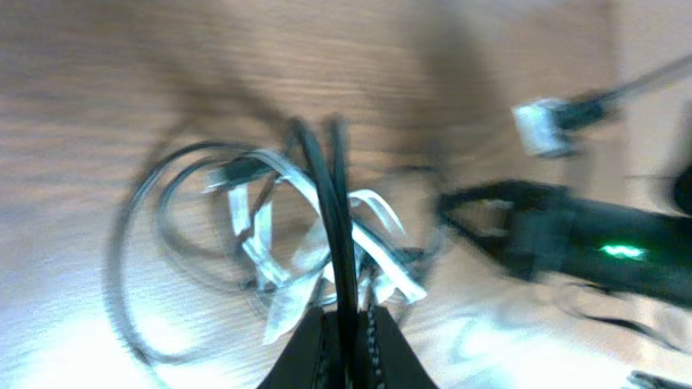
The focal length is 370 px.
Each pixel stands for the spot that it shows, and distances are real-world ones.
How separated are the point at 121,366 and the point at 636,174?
35.32 inches

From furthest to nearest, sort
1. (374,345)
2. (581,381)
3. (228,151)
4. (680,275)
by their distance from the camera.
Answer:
1. (581,381)
2. (228,151)
3. (680,275)
4. (374,345)

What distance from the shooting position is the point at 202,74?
0.27 metres

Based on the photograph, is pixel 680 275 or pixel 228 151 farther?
pixel 228 151

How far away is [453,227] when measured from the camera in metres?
0.29

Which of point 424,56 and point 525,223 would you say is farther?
point 424,56

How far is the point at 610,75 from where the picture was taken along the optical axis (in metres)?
0.71

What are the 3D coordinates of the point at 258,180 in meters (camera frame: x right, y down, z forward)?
(-0.069, -0.011, 0.289)

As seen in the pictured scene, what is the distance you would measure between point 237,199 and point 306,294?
100 mm

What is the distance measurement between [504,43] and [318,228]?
1.242ft

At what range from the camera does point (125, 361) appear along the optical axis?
0.765 ft

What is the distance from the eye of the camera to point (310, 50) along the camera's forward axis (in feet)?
1.05

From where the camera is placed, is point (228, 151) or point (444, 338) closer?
point (228, 151)

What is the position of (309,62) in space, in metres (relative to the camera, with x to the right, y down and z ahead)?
(-0.032, -0.114, 0.319)

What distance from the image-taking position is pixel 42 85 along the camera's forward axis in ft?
0.70

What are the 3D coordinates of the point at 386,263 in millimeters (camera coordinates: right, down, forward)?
(39, 67, 356)

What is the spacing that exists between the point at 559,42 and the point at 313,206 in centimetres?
53.1

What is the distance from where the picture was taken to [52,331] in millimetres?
213

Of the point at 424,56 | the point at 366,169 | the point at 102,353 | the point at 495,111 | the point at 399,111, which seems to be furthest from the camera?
the point at 495,111

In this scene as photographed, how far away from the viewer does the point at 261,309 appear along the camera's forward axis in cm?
28.7

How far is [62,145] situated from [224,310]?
148mm

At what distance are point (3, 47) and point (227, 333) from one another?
22.1 cm

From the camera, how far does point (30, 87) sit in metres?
0.21
